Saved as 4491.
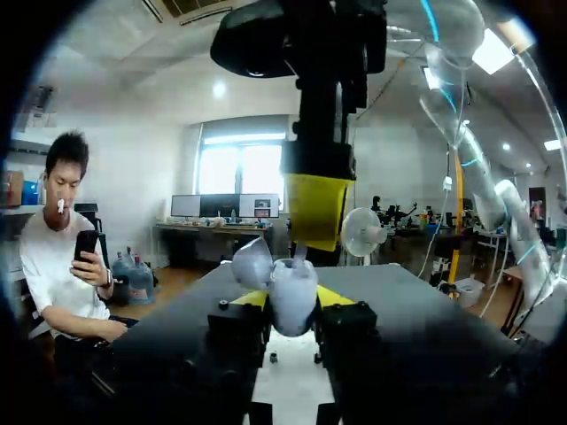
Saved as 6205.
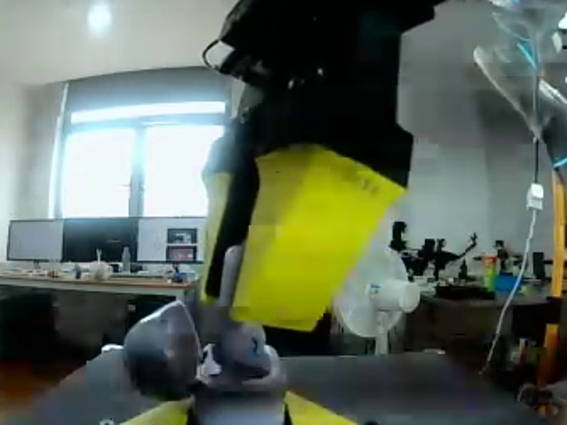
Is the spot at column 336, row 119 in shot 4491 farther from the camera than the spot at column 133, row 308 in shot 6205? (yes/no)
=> no
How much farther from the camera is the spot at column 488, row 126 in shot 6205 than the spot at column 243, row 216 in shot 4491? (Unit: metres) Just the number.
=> 0.45
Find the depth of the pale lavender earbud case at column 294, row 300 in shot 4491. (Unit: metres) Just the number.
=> 0.09
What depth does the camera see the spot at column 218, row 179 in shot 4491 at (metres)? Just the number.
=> 2.98
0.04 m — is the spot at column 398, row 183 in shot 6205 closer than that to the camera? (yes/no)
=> no
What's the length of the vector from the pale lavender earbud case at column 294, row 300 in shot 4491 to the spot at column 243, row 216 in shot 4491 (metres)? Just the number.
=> 2.49
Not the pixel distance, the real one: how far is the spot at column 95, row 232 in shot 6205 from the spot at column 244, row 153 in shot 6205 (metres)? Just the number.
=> 2.64
